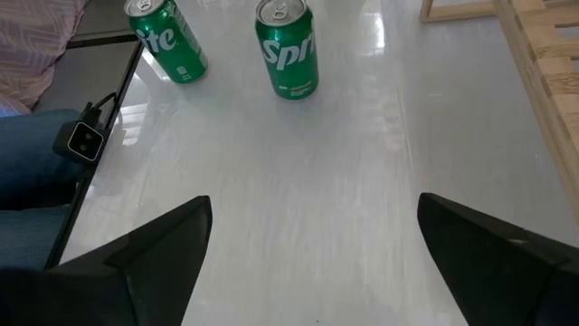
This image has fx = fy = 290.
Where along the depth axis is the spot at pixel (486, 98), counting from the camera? 0.363 m
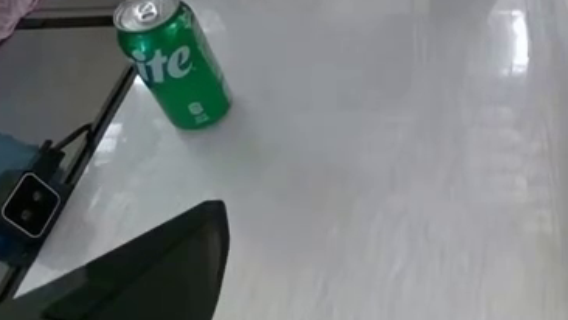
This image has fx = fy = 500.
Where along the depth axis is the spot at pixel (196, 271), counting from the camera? 0.094 m
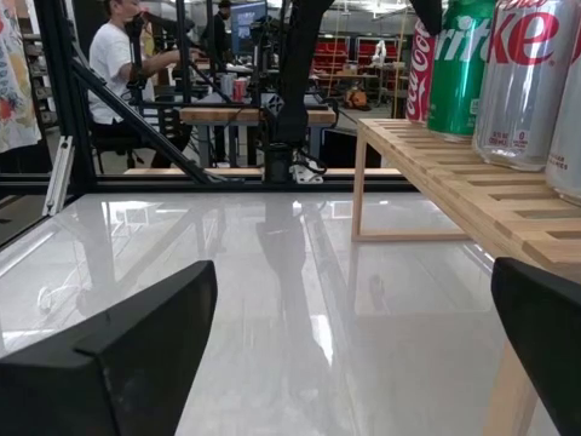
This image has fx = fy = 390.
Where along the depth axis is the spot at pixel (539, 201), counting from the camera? 0.205 m
